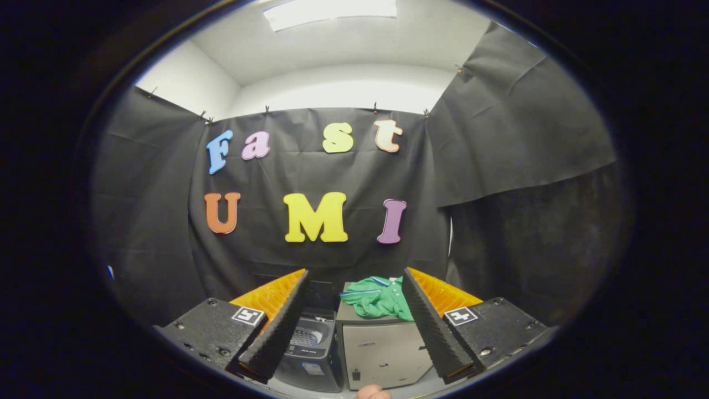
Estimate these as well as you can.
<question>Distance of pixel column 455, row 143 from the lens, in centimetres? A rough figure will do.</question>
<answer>77 cm</answer>
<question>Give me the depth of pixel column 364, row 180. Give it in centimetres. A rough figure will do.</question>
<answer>99 cm</answer>
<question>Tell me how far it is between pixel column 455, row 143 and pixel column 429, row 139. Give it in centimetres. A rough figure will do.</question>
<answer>31 cm</answer>
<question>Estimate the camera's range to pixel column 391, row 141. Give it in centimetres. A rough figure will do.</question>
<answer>105 cm</answer>
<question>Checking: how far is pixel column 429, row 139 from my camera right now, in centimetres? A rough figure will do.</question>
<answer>105 cm</answer>
